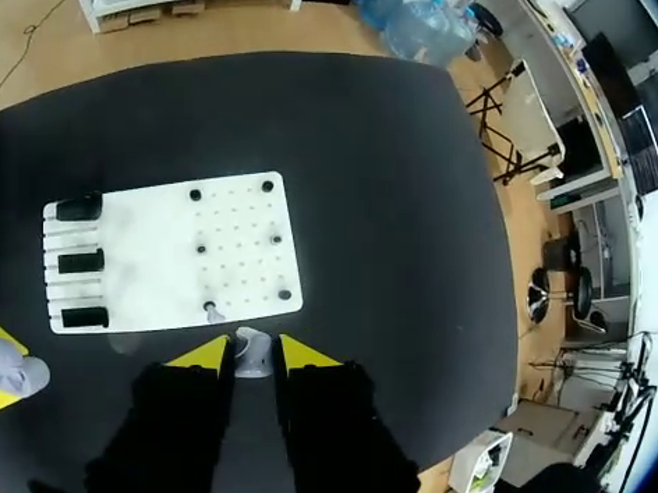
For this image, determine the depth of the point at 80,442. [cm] 21 cm
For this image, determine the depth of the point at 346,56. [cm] 40 cm
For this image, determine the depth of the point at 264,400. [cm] 30 cm
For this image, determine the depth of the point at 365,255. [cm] 36 cm
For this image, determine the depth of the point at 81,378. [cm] 22 cm
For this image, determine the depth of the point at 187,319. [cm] 27 cm
